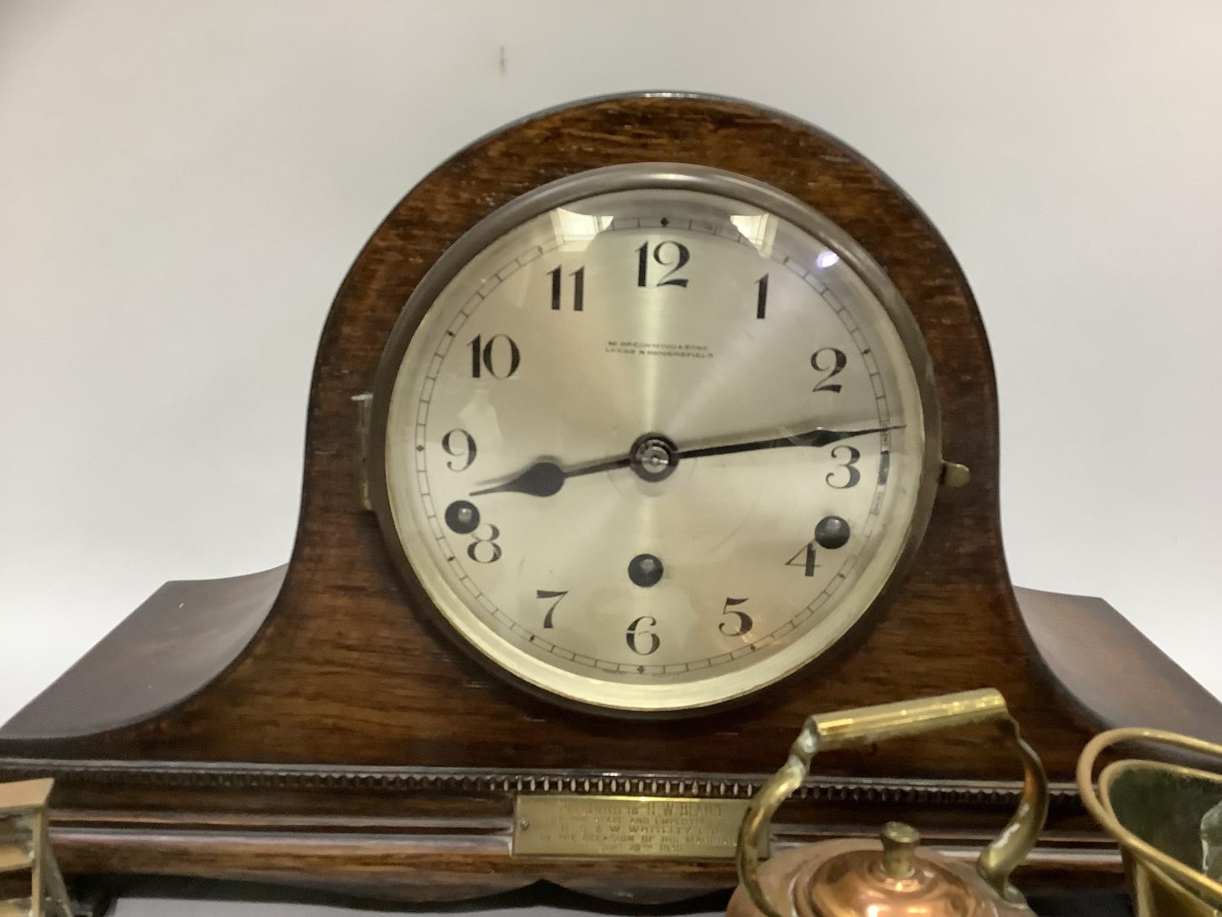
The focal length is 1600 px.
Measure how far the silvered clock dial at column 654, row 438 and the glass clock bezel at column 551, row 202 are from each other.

7.2 centimetres

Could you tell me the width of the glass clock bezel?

15.6 centimetres

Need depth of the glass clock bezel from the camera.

43.6 centimetres

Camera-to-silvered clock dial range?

45.4 centimetres

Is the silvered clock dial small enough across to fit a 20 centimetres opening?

yep

